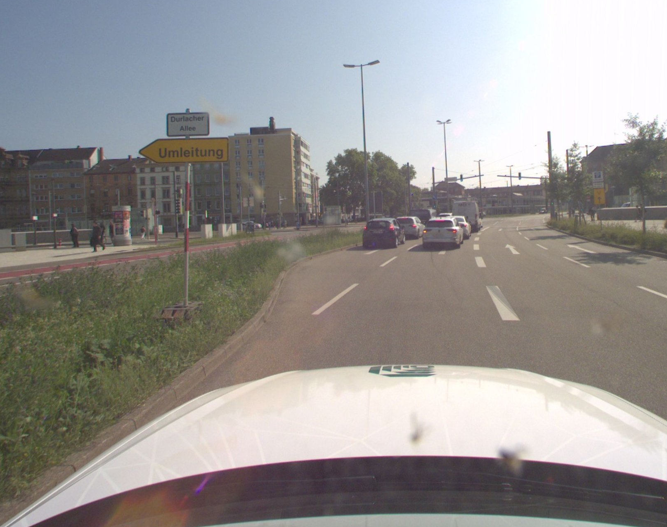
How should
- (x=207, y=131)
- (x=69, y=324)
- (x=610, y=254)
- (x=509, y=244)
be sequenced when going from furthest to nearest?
(x=509, y=244) → (x=610, y=254) → (x=207, y=131) → (x=69, y=324)

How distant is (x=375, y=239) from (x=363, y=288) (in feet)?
33.8

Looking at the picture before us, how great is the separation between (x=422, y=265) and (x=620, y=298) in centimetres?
601

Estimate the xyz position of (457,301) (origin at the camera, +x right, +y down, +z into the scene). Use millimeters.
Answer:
(2213, 653, 6954)

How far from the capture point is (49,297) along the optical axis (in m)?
6.69

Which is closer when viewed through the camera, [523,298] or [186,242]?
[523,298]

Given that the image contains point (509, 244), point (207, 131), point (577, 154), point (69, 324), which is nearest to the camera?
point (69, 324)

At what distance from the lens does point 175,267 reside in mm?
9917

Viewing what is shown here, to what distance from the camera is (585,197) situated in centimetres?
2503

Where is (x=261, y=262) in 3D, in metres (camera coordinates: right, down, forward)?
(-1.82, -0.07, 11.28)

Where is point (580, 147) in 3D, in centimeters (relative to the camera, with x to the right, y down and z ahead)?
(1722, -784, 2481)

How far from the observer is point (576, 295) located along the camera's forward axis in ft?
22.6

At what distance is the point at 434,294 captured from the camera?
760 cm

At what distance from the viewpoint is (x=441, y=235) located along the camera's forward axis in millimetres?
17421

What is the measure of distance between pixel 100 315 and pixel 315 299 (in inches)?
129

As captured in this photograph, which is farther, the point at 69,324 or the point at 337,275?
the point at 337,275

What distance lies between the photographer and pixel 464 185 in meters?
45.6

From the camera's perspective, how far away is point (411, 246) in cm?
1990

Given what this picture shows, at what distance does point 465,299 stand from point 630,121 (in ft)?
44.8

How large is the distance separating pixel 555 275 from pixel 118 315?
29.6ft

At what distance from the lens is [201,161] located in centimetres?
578

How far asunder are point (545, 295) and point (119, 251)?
81.4 feet

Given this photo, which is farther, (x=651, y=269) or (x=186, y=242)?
(x=186, y=242)
